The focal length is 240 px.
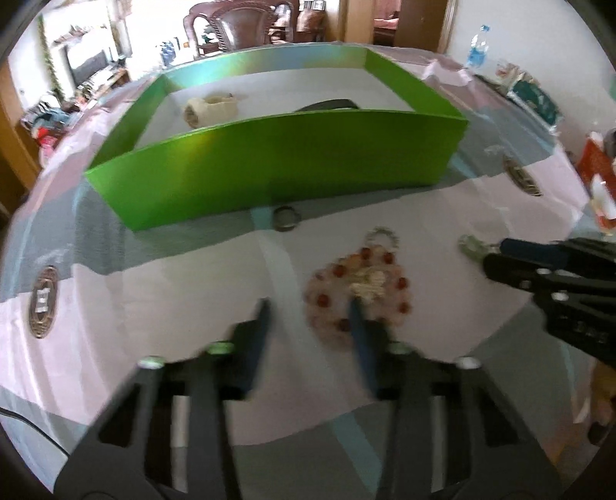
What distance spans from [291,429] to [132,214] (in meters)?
0.178

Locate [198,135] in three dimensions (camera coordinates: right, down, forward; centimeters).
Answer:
(-5.9, -5.8, 10.8)

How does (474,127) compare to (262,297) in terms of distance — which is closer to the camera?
(262,297)

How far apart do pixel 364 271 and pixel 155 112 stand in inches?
10.72

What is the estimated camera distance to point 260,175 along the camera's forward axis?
0.145 metres

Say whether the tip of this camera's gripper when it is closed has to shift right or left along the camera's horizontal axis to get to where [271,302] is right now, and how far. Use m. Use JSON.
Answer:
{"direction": "left", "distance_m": 0.021}

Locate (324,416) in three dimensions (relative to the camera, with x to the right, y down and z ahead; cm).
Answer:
(0.9, 9.3, 10.2)

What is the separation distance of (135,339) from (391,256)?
0.181 metres

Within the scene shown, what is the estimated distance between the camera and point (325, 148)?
13.6cm

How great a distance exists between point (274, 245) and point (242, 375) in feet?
0.320

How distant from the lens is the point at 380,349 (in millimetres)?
81

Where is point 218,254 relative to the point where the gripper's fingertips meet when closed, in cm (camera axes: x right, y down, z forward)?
(-6.0, -2.8, 2.1)

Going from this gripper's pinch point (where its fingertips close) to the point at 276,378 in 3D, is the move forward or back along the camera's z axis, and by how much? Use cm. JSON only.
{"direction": "back", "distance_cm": 1.8}

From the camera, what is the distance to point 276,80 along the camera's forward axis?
9.95 inches

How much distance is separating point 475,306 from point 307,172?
151 mm

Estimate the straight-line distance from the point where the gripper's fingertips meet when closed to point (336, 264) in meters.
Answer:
0.032

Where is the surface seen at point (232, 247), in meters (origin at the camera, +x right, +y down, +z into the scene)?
(-0.051, 0.002, 0.155)

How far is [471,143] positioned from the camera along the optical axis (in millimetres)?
239

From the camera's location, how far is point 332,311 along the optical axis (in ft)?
0.432

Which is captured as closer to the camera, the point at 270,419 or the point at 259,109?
the point at 270,419

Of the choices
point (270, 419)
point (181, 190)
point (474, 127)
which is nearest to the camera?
point (270, 419)

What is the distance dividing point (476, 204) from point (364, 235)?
0.126 meters

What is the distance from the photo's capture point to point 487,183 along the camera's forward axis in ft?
0.647

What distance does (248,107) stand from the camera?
9.91 inches

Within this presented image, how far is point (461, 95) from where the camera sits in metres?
0.350

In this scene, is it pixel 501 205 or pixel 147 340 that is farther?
pixel 501 205

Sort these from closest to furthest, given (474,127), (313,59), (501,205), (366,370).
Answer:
(366,370) < (501,205) < (313,59) < (474,127)
